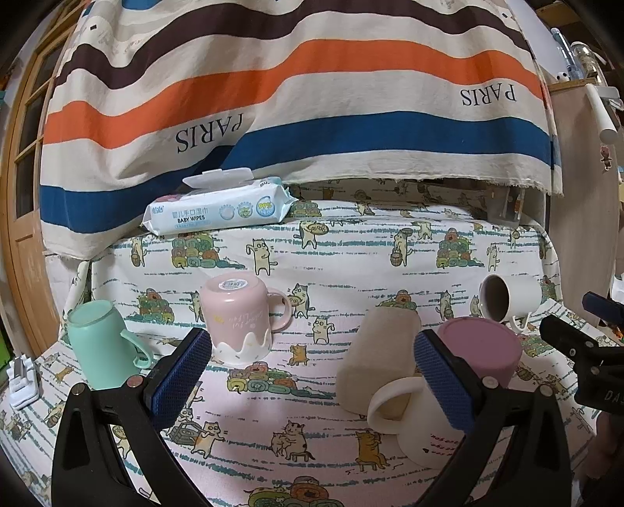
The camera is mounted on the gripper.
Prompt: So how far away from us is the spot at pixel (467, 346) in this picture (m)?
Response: Approximately 0.114 m.

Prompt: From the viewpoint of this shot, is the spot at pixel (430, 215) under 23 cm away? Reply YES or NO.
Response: NO.

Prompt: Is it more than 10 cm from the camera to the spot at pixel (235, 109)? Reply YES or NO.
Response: YES.

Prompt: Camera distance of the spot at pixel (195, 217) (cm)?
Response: Approximately 28.2 cm.

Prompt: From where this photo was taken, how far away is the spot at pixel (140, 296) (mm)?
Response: Approximately 320 mm.

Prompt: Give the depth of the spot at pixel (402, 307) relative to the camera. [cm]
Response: Approximately 34.4 cm.

